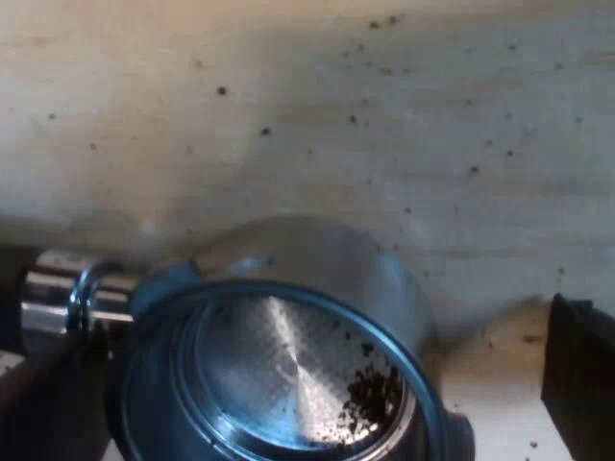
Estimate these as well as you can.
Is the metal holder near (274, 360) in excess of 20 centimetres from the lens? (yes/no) No.
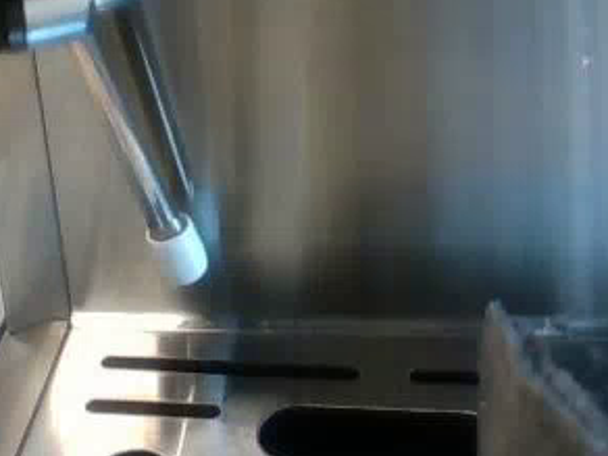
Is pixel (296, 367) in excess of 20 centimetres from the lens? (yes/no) Yes.
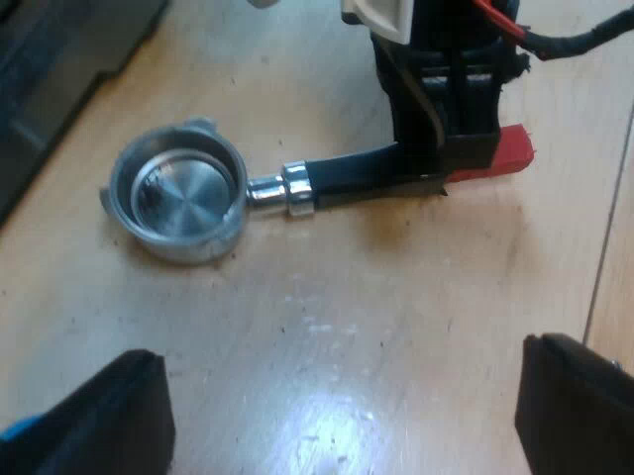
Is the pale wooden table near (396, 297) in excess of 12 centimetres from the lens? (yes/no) Yes.
